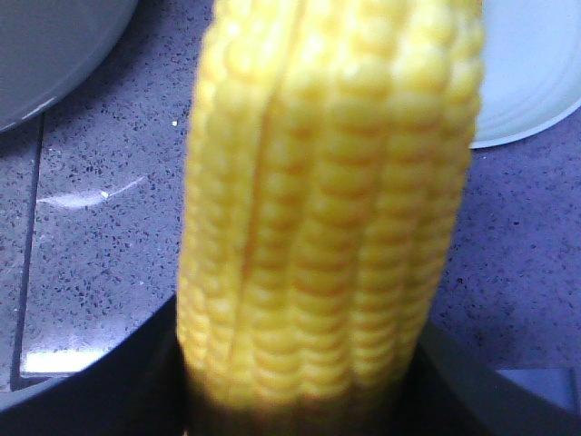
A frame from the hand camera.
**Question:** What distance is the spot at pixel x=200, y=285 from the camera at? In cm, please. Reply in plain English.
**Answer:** The distance between the lens and the spot at pixel x=200, y=285 is 7.8 cm.

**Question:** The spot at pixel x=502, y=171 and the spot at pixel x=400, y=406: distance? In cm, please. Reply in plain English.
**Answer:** The 3D distance between the spot at pixel x=502, y=171 and the spot at pixel x=400, y=406 comes to 18.9 cm.

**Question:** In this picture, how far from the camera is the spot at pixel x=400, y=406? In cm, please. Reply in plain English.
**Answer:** The spot at pixel x=400, y=406 has a depth from the camera of 9.2 cm.

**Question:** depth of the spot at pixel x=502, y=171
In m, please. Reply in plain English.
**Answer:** The distance from the camera to the spot at pixel x=502, y=171 is 0.246 m.

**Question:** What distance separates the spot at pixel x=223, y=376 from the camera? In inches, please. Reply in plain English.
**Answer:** The spot at pixel x=223, y=376 is at a depth of 3.2 in.

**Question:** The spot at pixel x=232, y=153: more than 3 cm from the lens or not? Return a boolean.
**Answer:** true

